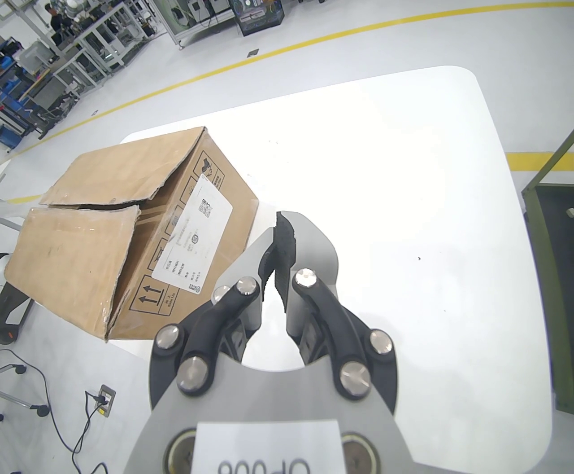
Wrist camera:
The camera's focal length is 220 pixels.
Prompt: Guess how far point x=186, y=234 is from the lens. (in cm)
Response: approximately 24 cm

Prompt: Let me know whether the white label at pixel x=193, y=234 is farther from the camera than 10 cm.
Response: yes

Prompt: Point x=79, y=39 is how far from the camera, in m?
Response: approximately 3.30 m

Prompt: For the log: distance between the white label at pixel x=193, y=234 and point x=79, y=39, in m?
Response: approximately 5.58 m

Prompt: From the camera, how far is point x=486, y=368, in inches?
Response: approximately 7 in

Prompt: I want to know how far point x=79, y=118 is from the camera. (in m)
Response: approximately 3.36 m

